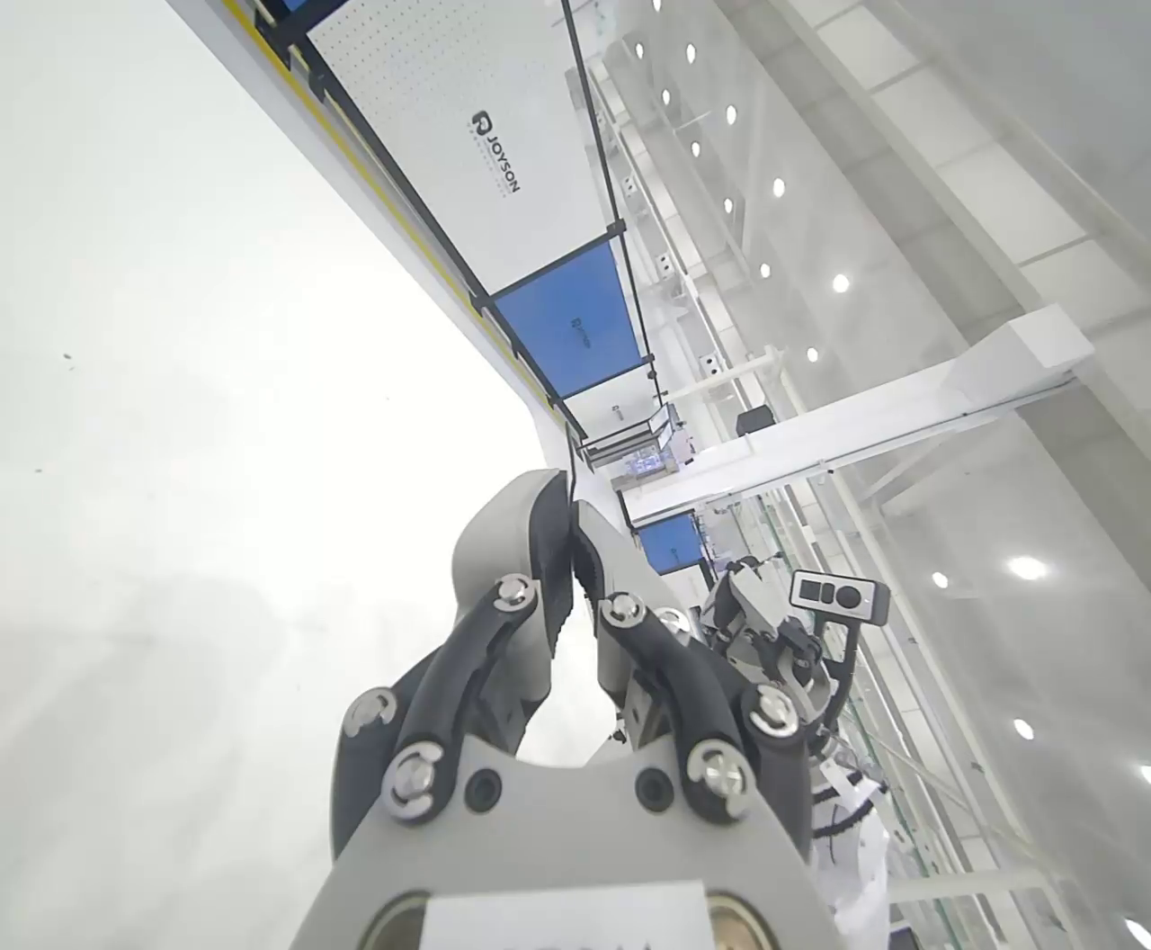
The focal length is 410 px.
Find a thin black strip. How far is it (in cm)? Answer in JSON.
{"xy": [617, 226], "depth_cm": 233.5}
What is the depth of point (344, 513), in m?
0.263
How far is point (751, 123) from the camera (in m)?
4.163
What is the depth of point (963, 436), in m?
3.283
